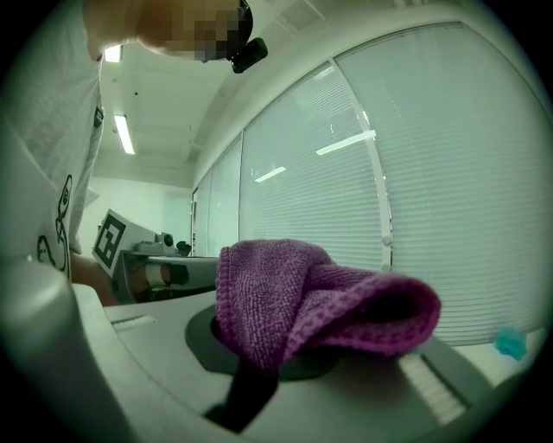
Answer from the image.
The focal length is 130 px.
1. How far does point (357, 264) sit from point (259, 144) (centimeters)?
113.8 centimeters
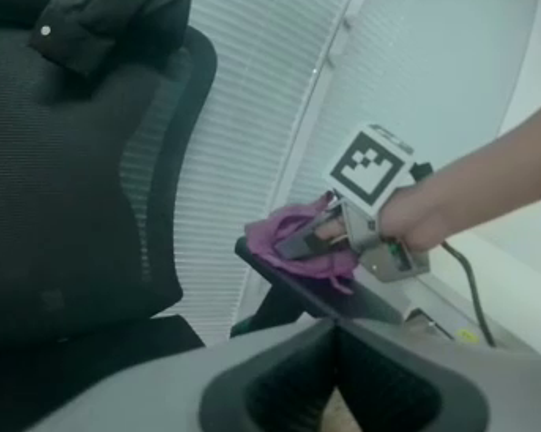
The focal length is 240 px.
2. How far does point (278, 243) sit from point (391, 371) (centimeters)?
23.0 centimeters
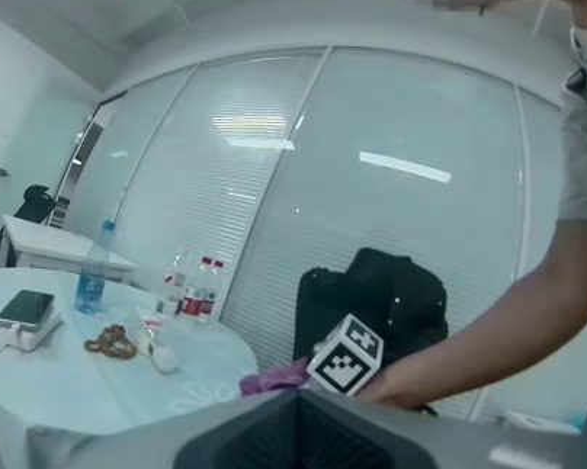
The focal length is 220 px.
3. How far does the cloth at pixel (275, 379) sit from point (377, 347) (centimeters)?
16.4 centimeters
